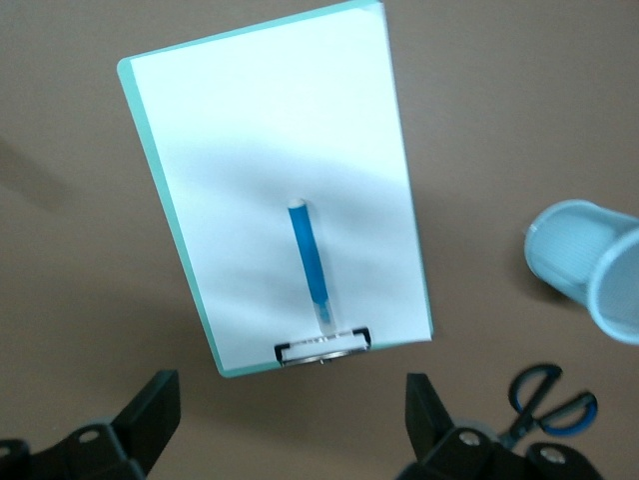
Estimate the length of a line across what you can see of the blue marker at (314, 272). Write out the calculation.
Physical size ≈ 13.5 cm
Edges: (295, 200), (330, 333)
Apparent size = sqrt((330 - 295)^2 + (333 - 200)^2) = 138 px
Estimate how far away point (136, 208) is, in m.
0.353
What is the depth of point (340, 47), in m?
0.316
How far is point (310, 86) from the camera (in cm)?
32.4
